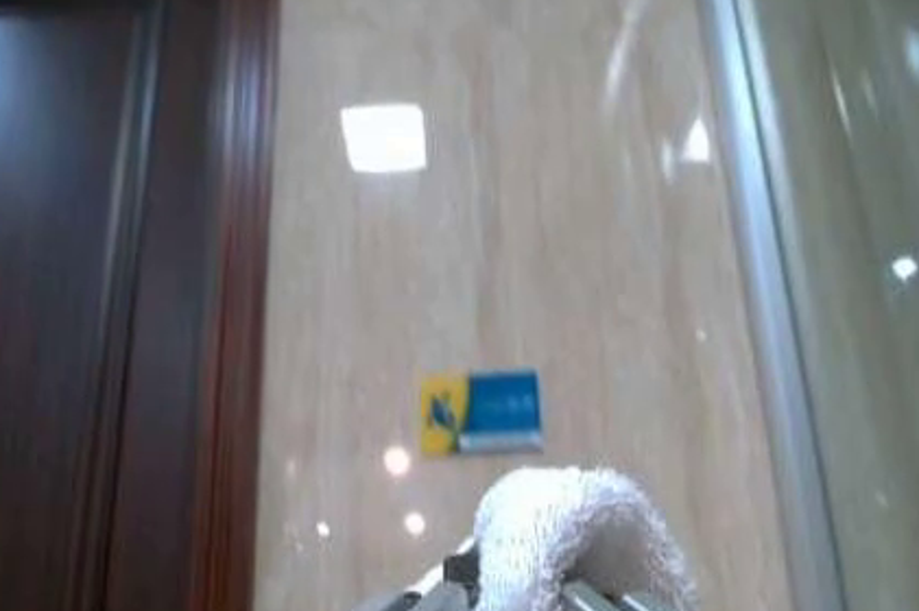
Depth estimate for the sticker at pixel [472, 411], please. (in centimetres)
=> 69.1
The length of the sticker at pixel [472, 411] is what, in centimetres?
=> 11.2
